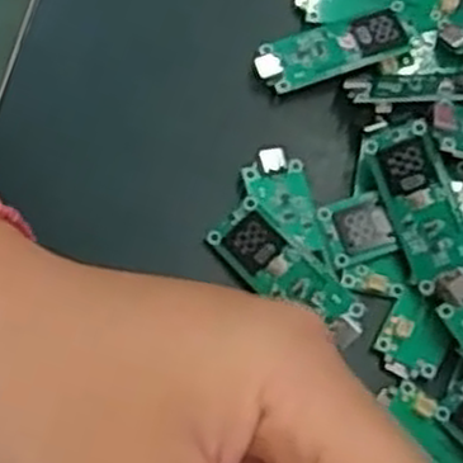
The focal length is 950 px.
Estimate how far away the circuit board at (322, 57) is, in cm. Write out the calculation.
Opposite edges: (256, 76), (406, 26)
Physical size ≈ 4.9 cm
Size in the image = √((406 - 256)² + (76 - 26)²) = 158 px
Distance from the camera = focal length × physical size / size in the image = 950 × 4.9 / 158 = 29.5 cm
